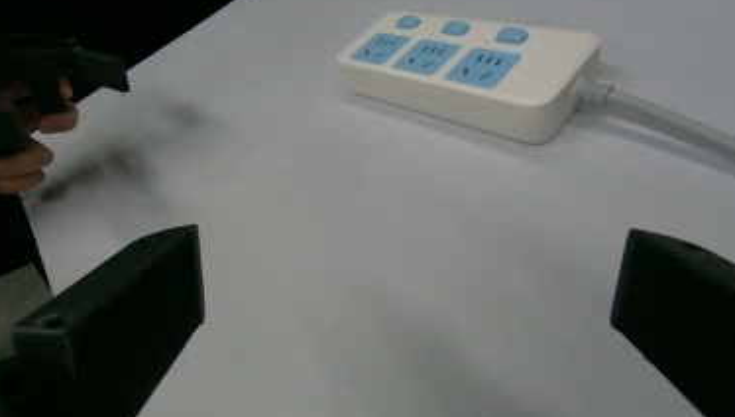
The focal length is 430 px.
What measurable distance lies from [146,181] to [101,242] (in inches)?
2.38

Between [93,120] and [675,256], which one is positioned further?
[93,120]

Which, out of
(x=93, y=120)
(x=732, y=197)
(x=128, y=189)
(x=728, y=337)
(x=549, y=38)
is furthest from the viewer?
(x=93, y=120)

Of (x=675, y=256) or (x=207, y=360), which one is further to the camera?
(x=207, y=360)

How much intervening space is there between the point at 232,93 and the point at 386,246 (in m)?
0.249

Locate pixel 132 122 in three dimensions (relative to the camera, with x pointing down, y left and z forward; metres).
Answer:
(-0.086, 0.236, 0.423)

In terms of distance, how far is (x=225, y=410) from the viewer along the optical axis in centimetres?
19.9

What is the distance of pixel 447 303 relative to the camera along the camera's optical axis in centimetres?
19.7

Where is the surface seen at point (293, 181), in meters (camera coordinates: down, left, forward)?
(-0.018, 0.050, 0.286)

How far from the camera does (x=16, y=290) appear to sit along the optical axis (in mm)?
1396

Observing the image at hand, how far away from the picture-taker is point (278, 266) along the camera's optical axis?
0.801 ft

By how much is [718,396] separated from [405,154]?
0.686ft

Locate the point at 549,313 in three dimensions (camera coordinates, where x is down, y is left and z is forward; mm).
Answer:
(44, -76, 179)

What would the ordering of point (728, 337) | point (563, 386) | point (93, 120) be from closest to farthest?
point (728, 337) → point (563, 386) → point (93, 120)

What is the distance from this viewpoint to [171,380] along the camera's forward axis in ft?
0.716

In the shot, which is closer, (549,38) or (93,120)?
(549,38)

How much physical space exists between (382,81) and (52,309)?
0.843 feet

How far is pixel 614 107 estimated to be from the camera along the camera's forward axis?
0.237m

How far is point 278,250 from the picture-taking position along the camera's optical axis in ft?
0.825

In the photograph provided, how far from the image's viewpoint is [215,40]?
48.9 centimetres

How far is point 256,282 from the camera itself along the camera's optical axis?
0.794ft

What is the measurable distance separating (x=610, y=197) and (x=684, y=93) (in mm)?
81

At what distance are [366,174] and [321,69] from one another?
147 mm
